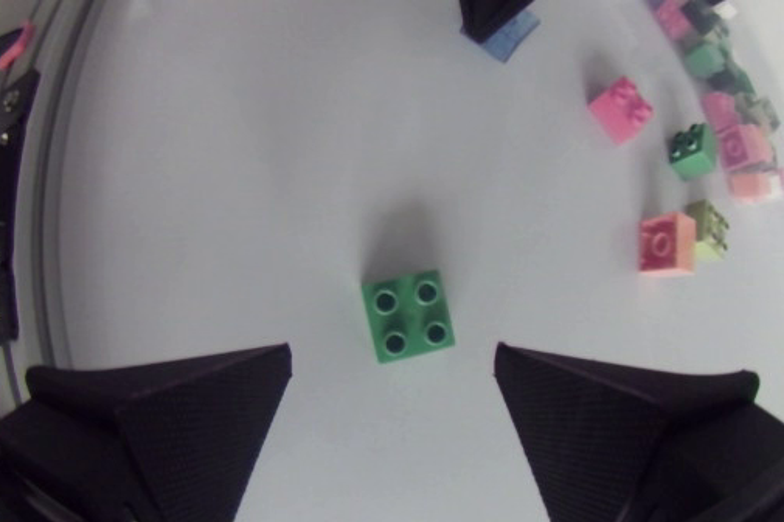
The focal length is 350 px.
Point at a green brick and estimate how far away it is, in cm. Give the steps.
Position in the image: (410, 316)
Endpoints: (399, 277), (417, 354)
Span in pixels = √((417 - 399)² + (354 - 277)²) = 79 px
Actual span ≈ 3.1 cm
Distance = focal length · actual span / span in pixels = 350 · 3.1 / 79 = 13.7 cm
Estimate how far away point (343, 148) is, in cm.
15.7
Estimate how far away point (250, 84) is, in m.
0.155
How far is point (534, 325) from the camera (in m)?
0.161
